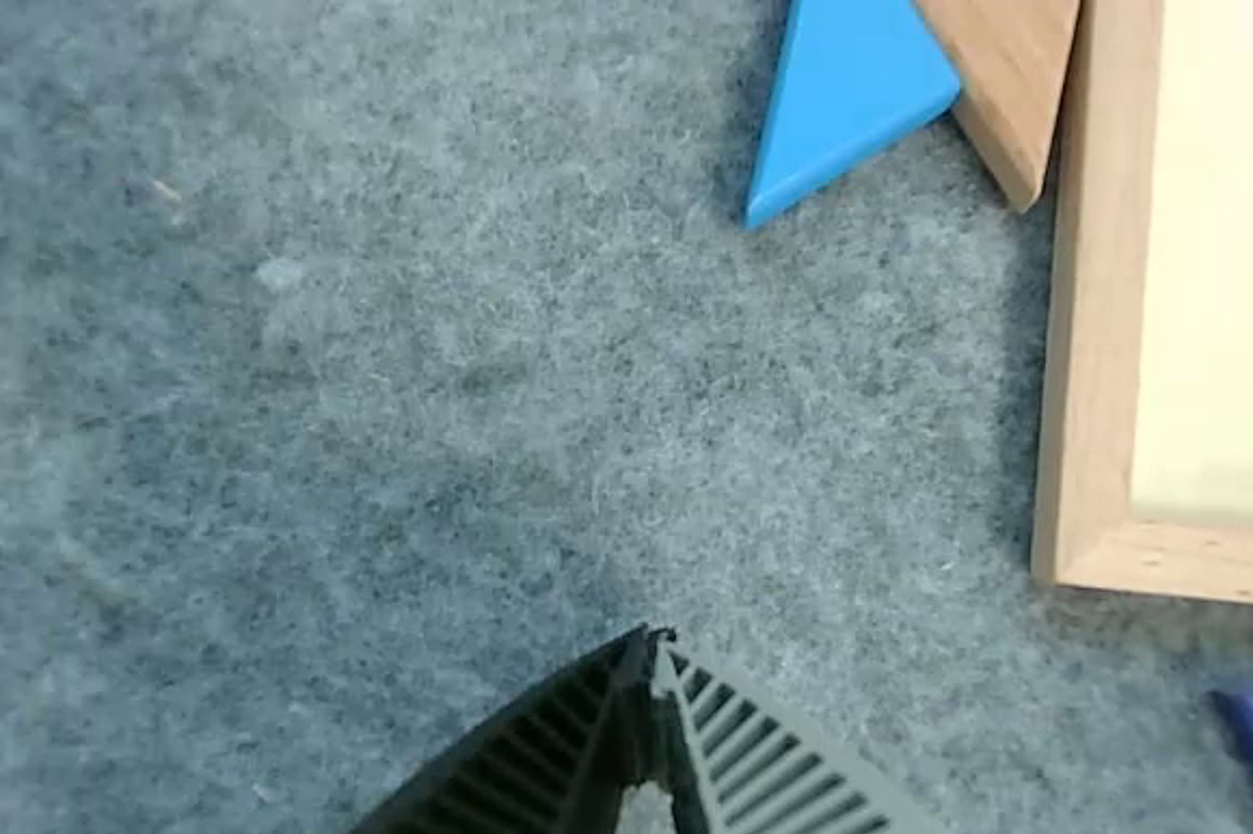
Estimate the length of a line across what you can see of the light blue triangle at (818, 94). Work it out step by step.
Actual size ≈ 1.9 cm
Opposite edges: (784, 39), (859, 161)
Size in the image = √((859 − 784)² + (161 − 39)²) = 143 px
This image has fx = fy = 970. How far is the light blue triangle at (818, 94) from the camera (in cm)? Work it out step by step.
Distance from the camera = focal length × actual size / size in the image = 970 × 1.9 / 143 = 12.9 cm
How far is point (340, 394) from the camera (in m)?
0.14
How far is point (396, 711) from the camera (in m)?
0.13
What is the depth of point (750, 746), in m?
0.10
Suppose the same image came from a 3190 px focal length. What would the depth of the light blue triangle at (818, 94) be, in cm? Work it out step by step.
Distance from the camera = focal length × actual size / size in the image = 3190 × 1.9 / 143 = 42.4 cm
